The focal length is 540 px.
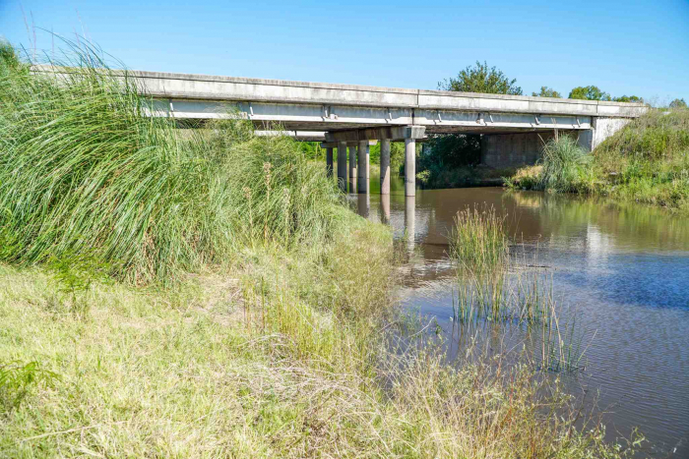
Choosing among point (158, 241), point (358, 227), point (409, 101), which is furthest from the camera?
point (409, 101)

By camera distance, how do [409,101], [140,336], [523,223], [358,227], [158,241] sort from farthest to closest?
[409,101]
[523,223]
[358,227]
[158,241]
[140,336]

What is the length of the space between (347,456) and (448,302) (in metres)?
4.25

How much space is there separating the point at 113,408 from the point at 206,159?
16.5 feet

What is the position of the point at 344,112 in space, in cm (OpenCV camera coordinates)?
(-2, -431, 1975)

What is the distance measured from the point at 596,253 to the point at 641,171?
1333cm

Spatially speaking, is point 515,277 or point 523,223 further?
point 523,223

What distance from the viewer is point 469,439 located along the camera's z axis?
307 centimetres

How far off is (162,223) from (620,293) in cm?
593

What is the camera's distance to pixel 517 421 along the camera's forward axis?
336 centimetres

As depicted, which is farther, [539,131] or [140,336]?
[539,131]

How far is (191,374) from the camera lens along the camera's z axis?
339cm

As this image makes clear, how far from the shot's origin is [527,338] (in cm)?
542

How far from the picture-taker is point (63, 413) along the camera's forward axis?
279 centimetres

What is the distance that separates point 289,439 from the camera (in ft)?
9.66

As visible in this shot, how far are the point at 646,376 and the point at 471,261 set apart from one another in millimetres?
2972

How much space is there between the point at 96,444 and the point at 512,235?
432 inches

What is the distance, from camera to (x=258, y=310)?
4902 millimetres

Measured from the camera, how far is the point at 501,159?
30312mm

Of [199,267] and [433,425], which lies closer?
[433,425]

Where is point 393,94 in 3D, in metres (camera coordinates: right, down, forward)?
(1.82, -5.05, 20.11)

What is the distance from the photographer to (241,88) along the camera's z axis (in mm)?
17156

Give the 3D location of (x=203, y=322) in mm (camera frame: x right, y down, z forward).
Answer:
(-1201, 795, 4566)
